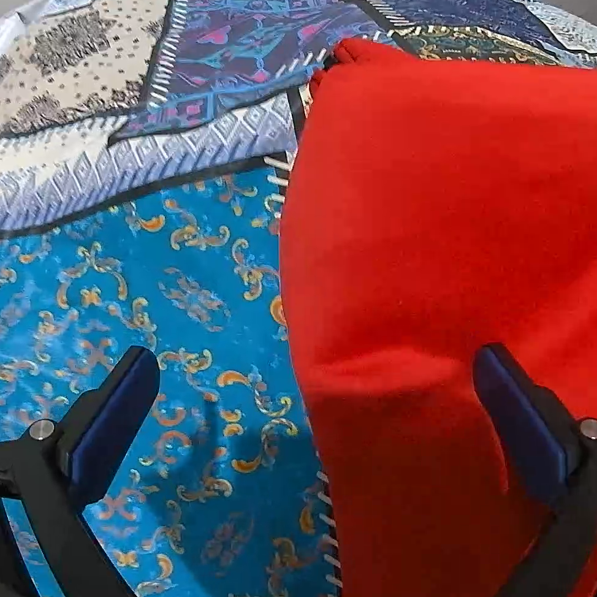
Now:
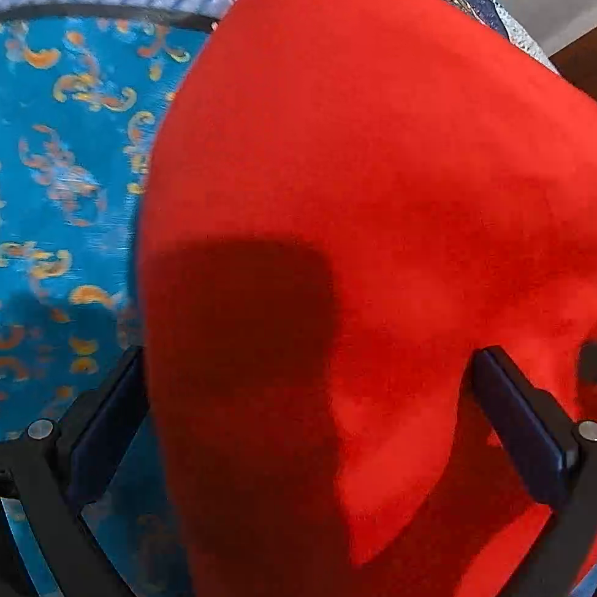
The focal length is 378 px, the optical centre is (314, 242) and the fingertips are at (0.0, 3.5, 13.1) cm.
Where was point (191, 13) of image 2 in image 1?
[244, 158]
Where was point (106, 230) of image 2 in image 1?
[235, 330]
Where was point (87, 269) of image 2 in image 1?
[226, 360]
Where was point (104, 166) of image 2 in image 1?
[222, 285]
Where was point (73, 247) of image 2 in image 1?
[213, 347]
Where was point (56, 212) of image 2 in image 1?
[197, 325]
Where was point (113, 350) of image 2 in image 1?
[254, 414]
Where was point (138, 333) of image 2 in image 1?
[270, 399]
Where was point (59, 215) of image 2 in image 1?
[199, 326]
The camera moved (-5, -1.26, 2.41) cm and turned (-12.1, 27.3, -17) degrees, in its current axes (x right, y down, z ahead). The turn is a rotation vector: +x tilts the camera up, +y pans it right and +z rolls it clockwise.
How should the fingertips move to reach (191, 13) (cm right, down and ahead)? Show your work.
Same point in image 1: (244, 158)
Lens distortion: too large to triangulate
Estimated depth ≈ 12.5 cm
Right of the camera ≈ -4.9 cm
Down from the camera ≈ -9.2 cm
From the fingertips = (right, down, depth) - fingertips = (-4.9, -9.2, 12.5) - (0.0, 3.5, 13.1) = (-4.9, -12.7, -0.6) cm
Would the fingertips close on that exact spot? no
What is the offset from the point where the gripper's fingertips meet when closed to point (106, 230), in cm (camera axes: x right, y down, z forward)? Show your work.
Same point in image 1: (235, 330)
Lens distortion: too large to triangulate
Estimated depth ≈ 12.2 cm
Right of the camera ≈ -7.5 cm
Down from the camera ≈ -0.5 cm
From the fingertips = (right, down, depth) - fingertips = (-7.5, -0.5, 12.2) - (0.0, 3.5, 13.1) = (-7.5, -4.0, -0.9) cm
Would the fingertips close on that exact spot? no
